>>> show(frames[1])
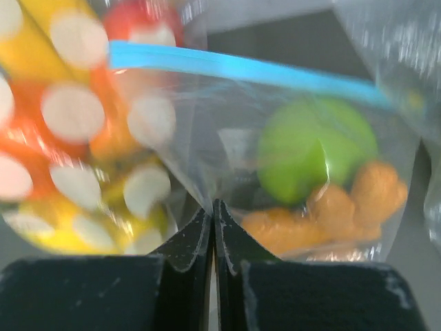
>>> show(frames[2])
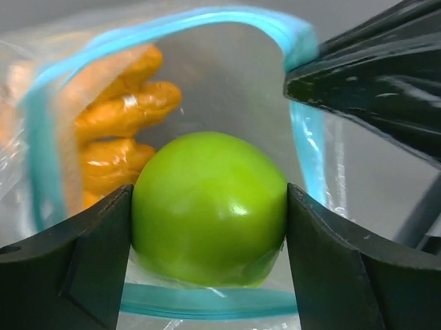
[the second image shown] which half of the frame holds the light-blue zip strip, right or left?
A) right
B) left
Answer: A
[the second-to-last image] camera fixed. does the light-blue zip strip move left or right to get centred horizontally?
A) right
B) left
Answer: A
